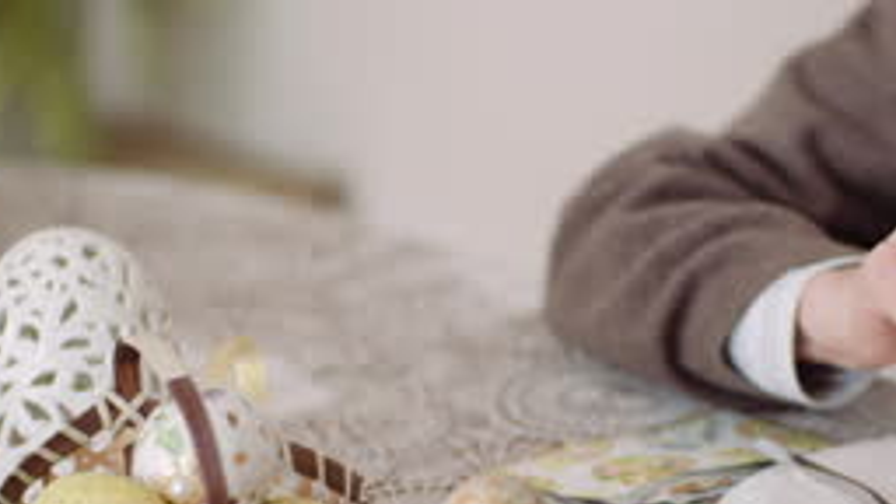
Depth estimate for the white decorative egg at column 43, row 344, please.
132 cm.
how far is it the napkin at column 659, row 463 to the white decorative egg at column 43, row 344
approx 32 cm
